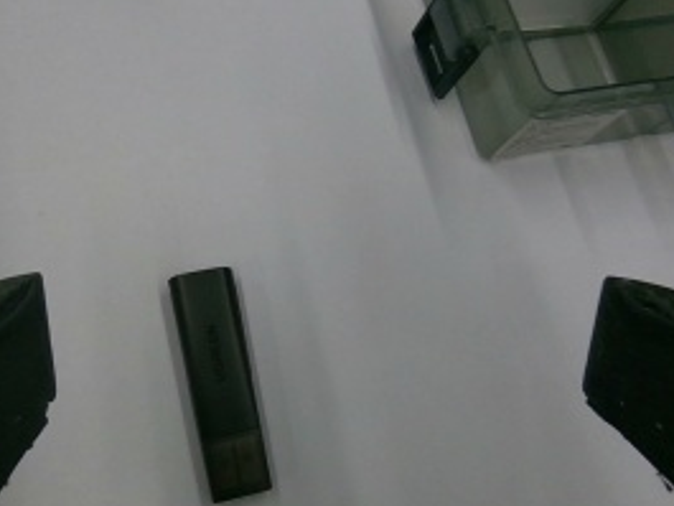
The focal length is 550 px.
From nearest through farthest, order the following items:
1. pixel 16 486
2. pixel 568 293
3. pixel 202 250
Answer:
pixel 16 486
pixel 202 250
pixel 568 293

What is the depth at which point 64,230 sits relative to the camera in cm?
15.7

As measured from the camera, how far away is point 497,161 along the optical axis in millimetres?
196

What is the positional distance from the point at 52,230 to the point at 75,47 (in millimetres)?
66

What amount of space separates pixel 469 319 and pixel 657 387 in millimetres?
95

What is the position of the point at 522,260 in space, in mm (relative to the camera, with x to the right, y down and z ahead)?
(59, 3, 186)

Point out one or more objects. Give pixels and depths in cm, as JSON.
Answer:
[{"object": "stick", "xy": [217, 380], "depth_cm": 14.6}]

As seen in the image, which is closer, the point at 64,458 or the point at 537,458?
the point at 64,458

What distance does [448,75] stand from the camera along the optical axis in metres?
0.183

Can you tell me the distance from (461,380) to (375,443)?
33mm

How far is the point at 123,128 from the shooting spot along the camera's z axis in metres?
0.171

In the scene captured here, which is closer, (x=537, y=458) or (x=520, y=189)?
(x=537, y=458)

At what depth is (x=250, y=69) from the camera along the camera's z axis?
0.188m

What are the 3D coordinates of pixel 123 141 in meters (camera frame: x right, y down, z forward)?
(-0.068, -0.036, 0.170)

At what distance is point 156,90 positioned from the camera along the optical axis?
17.8cm

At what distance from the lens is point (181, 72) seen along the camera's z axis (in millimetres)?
182

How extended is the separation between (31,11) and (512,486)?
214mm

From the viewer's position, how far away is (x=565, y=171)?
200 mm
